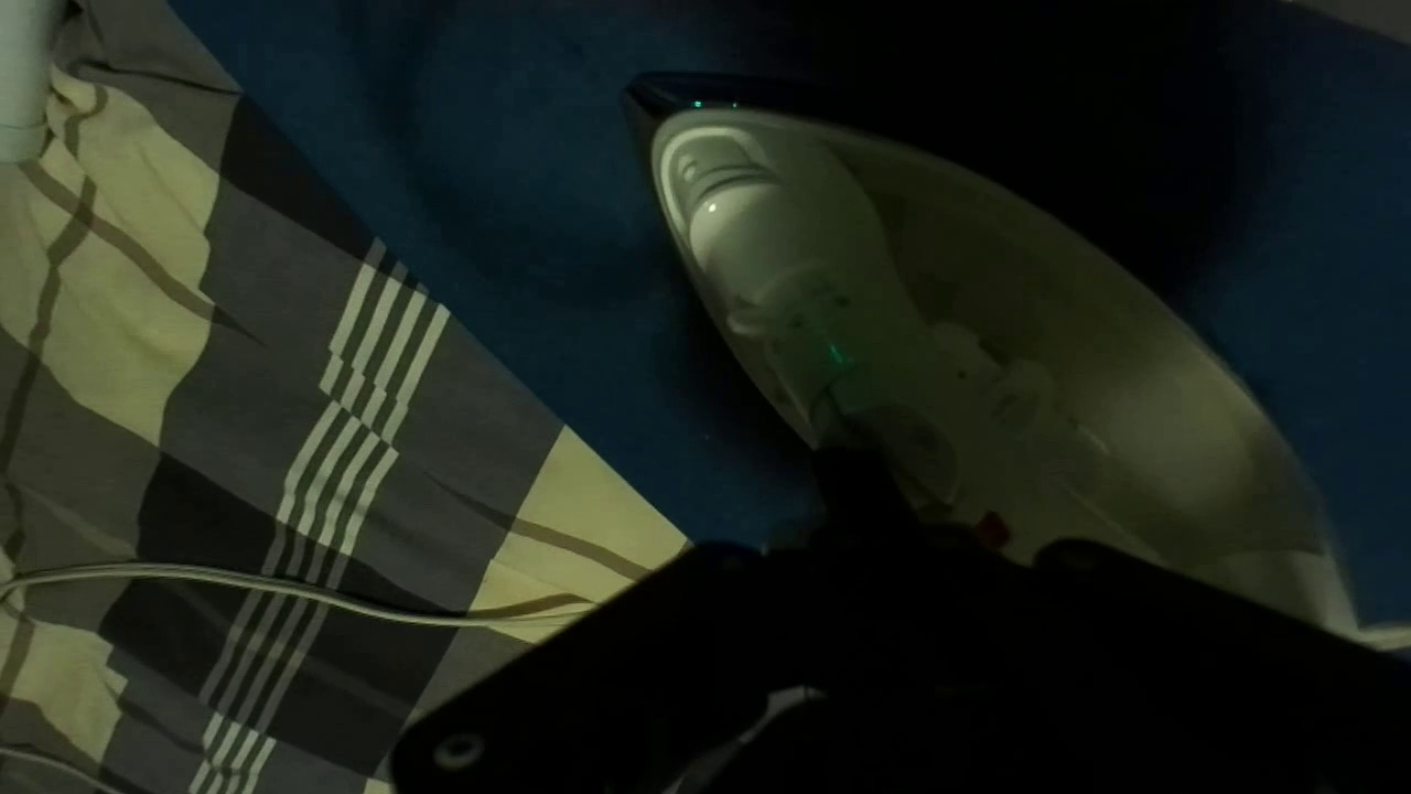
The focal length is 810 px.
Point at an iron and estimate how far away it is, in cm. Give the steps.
Pixel: (992, 319)
Edges: (650, 155), (1349, 592)
Size in pixels = sqrt((1349 - 650)**2 + (592 - 155)**2) = 824 px
Real size ~ 23.1 cm
Distance = focal length * real size / size in pixels = 810 * 23.1 / 824 = 22.7 cm
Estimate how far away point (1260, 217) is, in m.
0.261
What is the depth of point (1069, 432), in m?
0.237
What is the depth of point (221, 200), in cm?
31.3
